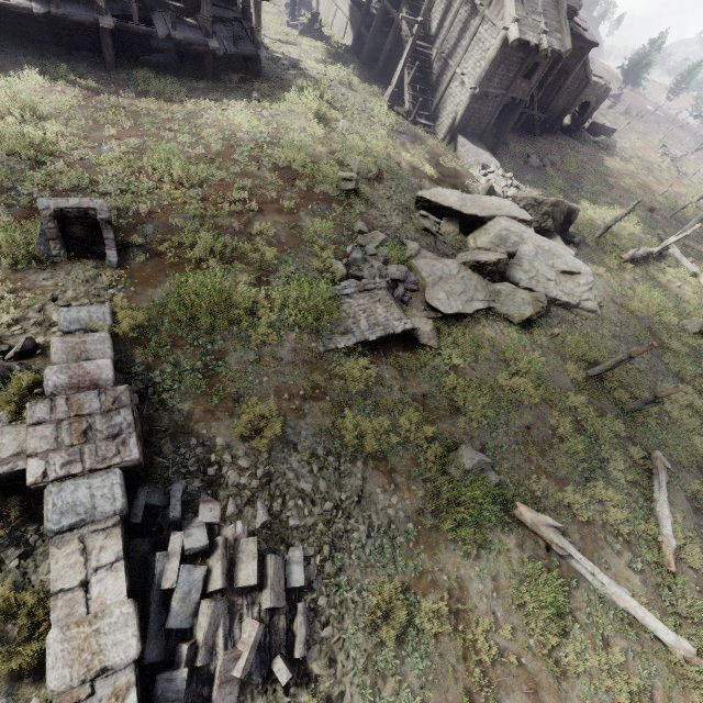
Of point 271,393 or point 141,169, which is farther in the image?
point 141,169

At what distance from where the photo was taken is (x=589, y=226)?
23781mm

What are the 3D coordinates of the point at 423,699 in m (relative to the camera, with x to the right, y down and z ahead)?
(1.22, 5.91, 5.97)

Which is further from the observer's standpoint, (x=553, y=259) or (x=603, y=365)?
(x=553, y=259)

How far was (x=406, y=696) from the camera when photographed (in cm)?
587

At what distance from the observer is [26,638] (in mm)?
4359

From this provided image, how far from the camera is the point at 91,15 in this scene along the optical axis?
1433 cm

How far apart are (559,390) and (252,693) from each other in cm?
1127

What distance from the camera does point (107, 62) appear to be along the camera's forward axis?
615 inches

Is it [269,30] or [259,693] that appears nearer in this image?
[259,693]

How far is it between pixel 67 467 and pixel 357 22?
35.8 m

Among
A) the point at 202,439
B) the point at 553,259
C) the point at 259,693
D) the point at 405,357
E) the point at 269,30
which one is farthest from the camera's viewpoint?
the point at 269,30

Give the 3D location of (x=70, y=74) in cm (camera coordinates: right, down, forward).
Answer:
(-1144, -1131, 1433)

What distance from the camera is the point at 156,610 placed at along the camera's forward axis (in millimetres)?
4801

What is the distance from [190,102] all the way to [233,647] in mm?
19209

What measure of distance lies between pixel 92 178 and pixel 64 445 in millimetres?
9667

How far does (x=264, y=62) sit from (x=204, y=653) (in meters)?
26.5

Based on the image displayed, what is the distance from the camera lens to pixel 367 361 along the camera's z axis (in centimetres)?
961

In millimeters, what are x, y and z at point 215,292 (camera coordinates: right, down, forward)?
(-3211, -1391, 8320)

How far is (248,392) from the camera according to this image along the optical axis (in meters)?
7.68

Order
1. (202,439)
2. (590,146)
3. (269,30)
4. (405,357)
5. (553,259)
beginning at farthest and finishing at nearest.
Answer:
(590,146), (269,30), (553,259), (405,357), (202,439)

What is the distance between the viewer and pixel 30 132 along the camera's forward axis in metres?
11.4

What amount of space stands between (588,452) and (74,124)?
19819mm
